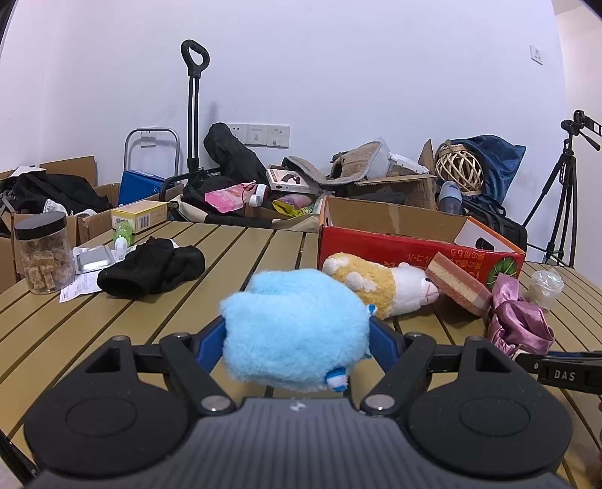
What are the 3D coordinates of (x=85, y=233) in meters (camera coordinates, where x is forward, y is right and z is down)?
(0.554, -0.534, -0.046)

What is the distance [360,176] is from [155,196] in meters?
0.612

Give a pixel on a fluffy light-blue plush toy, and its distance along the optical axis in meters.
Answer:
(297, 328), 0.128 meters

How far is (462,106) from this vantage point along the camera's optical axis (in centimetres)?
91.5

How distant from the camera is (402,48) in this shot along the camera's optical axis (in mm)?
857

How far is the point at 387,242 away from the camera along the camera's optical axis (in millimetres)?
352

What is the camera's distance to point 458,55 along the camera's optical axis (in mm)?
830

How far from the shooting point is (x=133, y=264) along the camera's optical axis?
0.298m

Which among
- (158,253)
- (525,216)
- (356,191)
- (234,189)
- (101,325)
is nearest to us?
(101,325)

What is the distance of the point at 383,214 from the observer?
566 mm

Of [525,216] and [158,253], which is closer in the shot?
[158,253]

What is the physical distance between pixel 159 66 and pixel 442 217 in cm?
125.8

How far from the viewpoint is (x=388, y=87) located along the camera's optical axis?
0.930 m

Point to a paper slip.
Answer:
(81, 288)

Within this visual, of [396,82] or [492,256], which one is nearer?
[492,256]

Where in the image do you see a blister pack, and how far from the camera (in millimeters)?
[94, 260], 350 millimeters

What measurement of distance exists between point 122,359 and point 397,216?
0.567m

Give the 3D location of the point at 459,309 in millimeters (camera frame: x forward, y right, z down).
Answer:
(318, 209, 75)

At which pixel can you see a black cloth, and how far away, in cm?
[150,271], 28.9 cm

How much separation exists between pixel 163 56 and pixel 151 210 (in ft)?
3.051

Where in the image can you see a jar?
[43,256]

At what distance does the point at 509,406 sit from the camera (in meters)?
0.046
